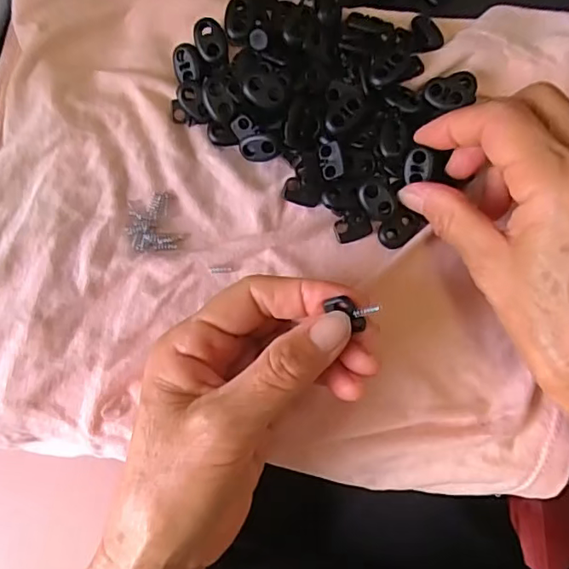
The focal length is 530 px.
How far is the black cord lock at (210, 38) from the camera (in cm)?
26.3
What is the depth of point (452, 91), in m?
0.25
